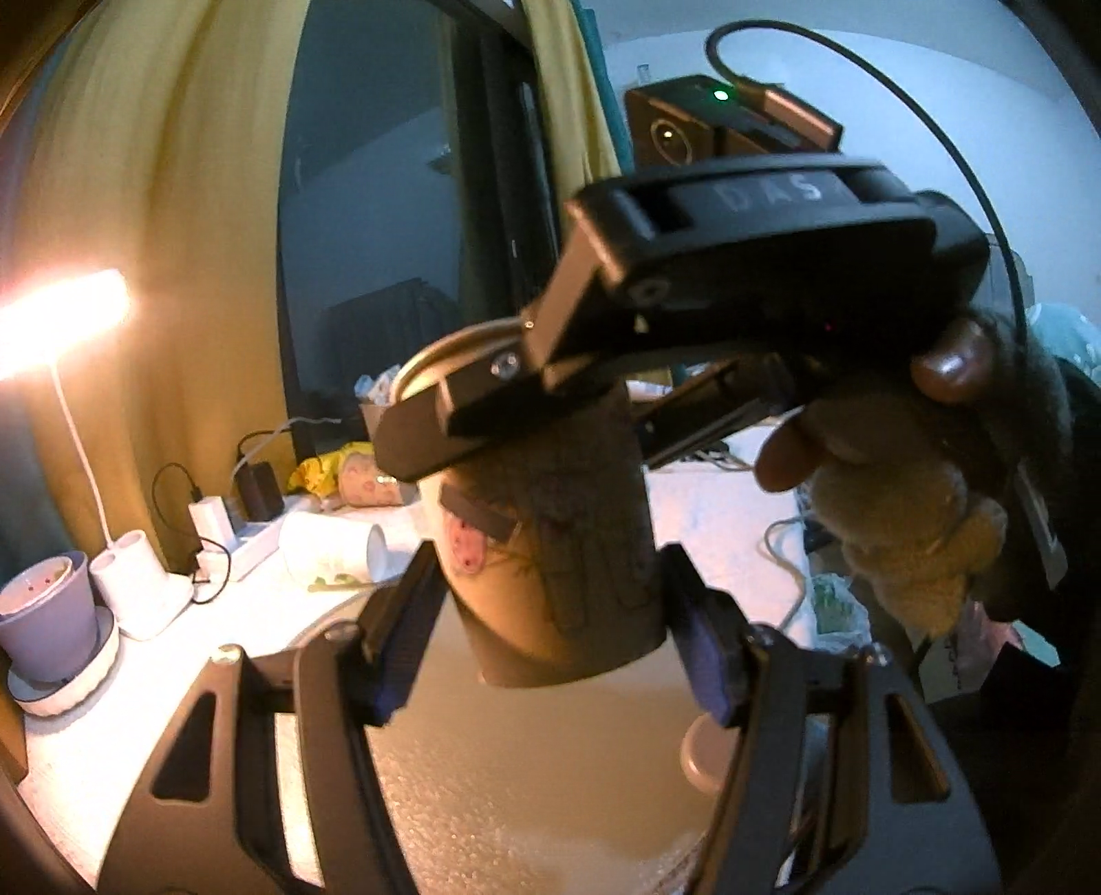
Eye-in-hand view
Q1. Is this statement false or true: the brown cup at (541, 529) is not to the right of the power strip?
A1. False

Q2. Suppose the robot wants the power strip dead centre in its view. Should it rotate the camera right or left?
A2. Left

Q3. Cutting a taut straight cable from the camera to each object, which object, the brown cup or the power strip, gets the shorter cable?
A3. The brown cup

